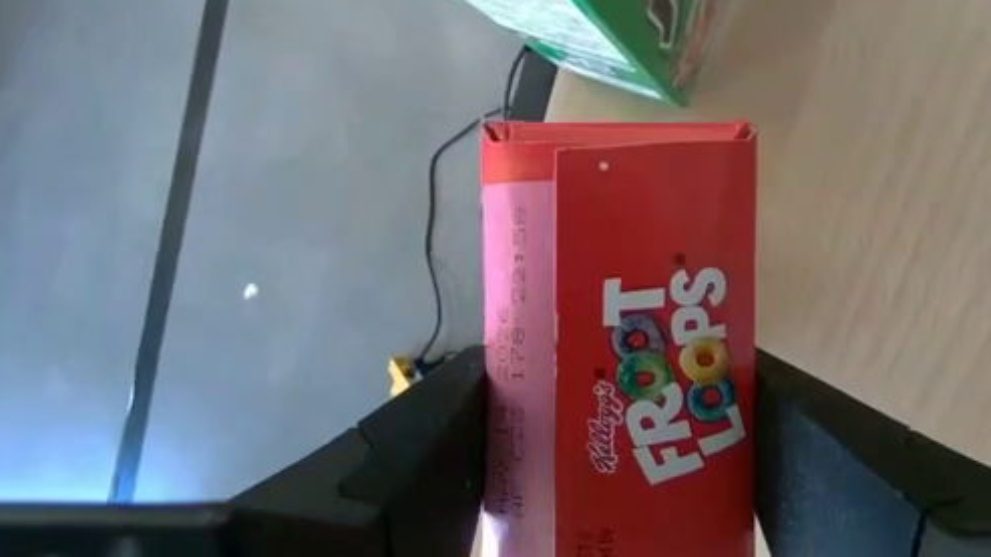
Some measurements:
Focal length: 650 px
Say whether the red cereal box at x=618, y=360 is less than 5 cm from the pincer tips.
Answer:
yes
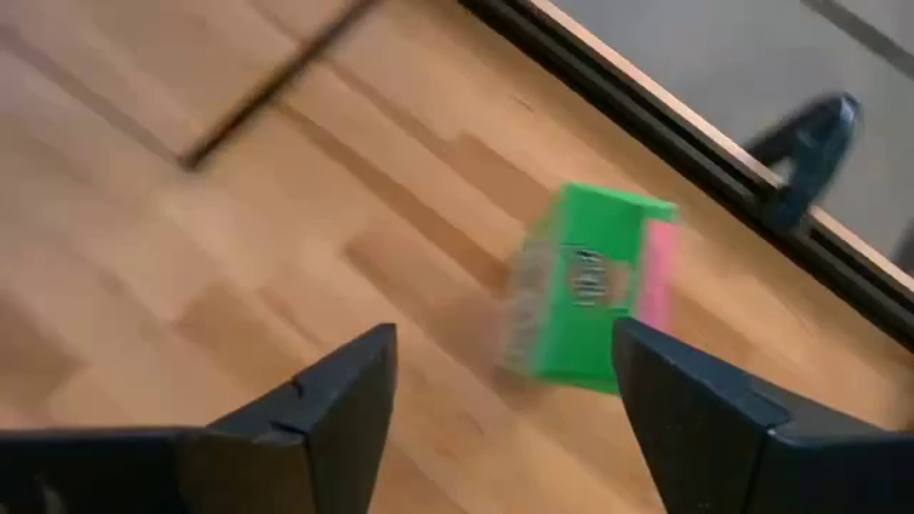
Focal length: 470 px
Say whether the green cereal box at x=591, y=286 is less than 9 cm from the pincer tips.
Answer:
yes
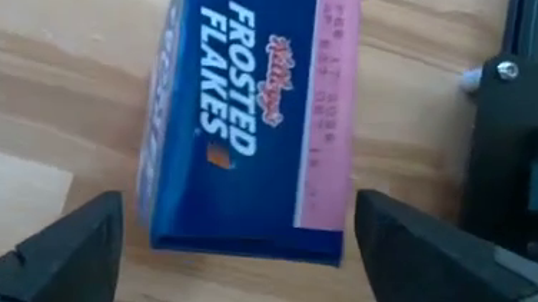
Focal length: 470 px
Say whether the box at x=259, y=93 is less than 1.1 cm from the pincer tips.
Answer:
no
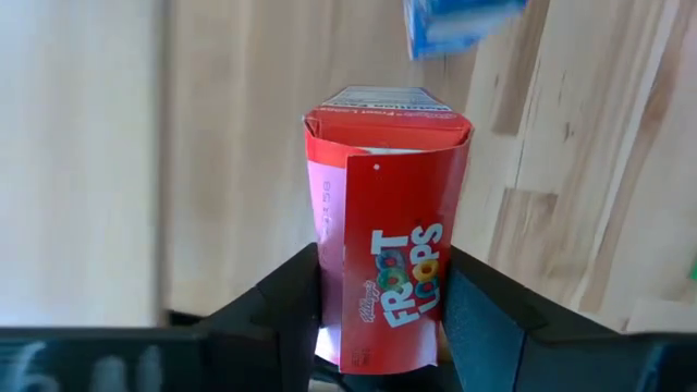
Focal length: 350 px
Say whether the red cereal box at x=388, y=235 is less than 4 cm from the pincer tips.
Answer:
yes
